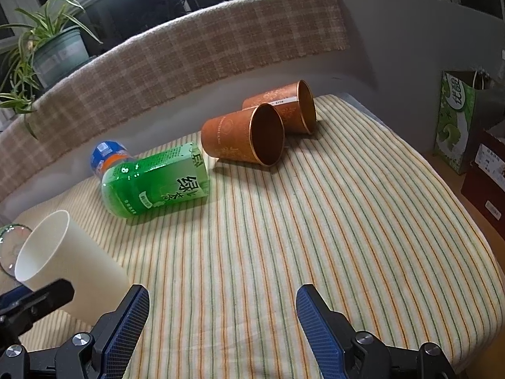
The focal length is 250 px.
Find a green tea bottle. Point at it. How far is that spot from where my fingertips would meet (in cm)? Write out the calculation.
Where the fingertips would meet: at (225, 291), depth ≈ 12.9 cm
Green tea bottle: at (157, 187), depth ≈ 26.0 cm
Forward = object depth − fingertip depth = 26.0 − 12.9 = 13.1 cm
Right of the fingertips ≈ -7.0 cm
Down from the fingertips ≈ -7.3 cm
Total distance = √(forward² + right² + down²) = √(13.1² + (-7.0)² + (-7.3)²) = 16.5 cm
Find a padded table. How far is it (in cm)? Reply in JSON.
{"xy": [350, 236], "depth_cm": 19.4}
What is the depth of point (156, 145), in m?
0.456
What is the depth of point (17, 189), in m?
0.475
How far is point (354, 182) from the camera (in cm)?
23.0
